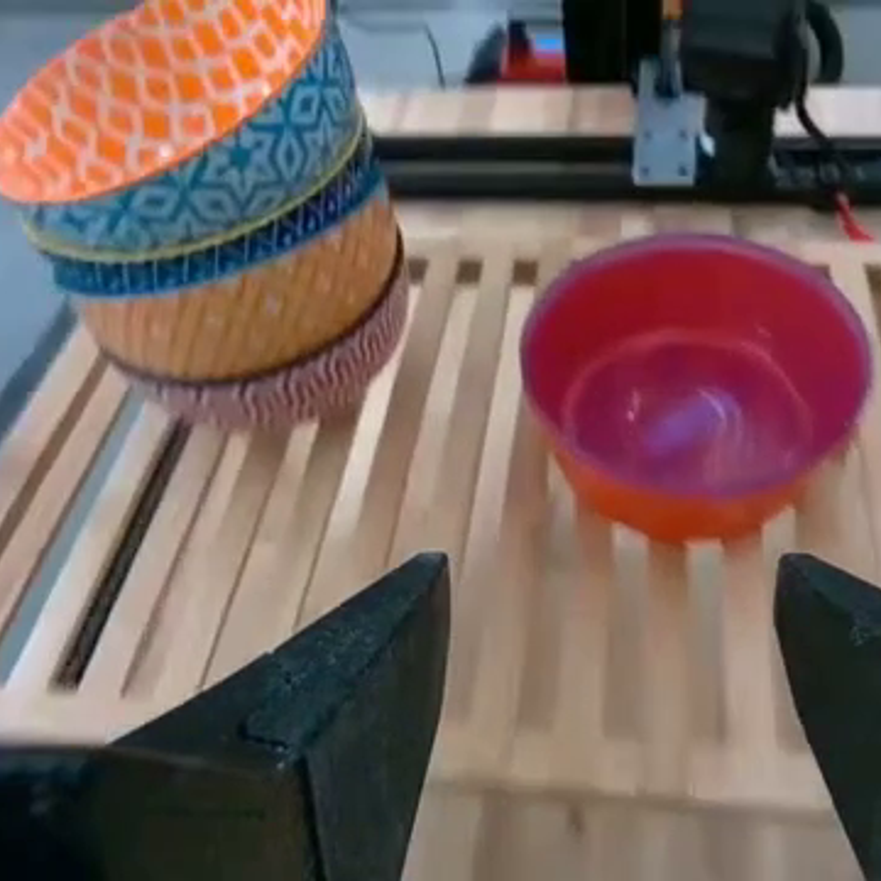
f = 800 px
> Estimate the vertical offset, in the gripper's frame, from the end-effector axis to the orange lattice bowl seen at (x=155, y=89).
8.0 centimetres up
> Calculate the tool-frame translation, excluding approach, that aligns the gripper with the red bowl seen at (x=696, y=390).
4.8 centimetres right, then 2.8 centimetres down
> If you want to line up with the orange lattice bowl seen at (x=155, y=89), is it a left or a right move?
left
